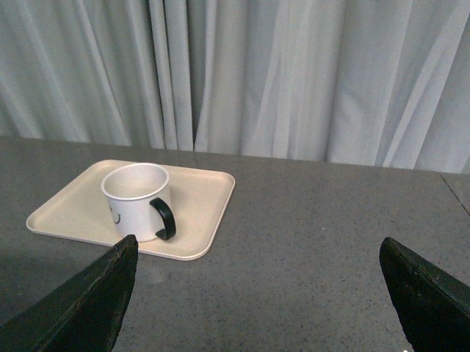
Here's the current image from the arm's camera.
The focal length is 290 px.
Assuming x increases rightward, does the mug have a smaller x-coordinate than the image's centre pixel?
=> yes
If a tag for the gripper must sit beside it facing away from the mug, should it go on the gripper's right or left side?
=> right
